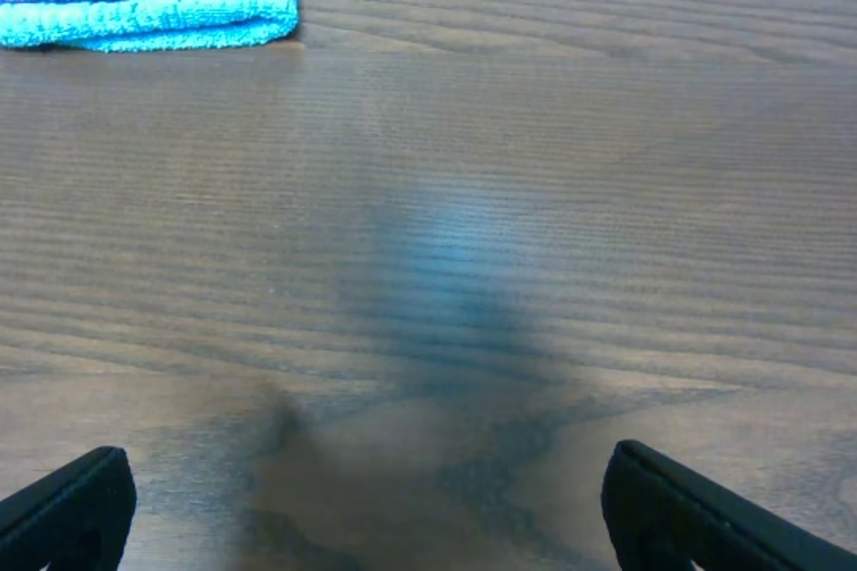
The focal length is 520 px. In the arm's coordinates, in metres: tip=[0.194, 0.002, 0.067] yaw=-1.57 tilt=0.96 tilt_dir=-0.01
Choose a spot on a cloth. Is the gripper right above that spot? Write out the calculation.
Cloth: at (103, 24)
Where the gripper would land: (349, 511)
Offset right in the picture ≈ -0.126 m
Offset up in the picture ≈ 0.216 m
Picture right, in the arm's axes = (cos(yaw), sin(yaw)) = (cos(-1.57), sin(-1.57)) = (0.001, -1.000)
Picture up, in the arm's axes = (-sin(yaw), cos(yaw)) = (1.000, 0.001)
Move = offset right × picture right + offset up × picture up = -0.126 × (0.001, -1.000) + 0.216 × (1.000, 0.001) = (0.216, 0.126) m
Goal = tip + move = (0.194, 0.002) + (0.216, 0.126) = (0.410, 0.128) m
Length of the move = √(0.216² + 0.126²) = 0.250 m
Lined up (within 0.02 m)? 0.250 ≥ 0.02, so no
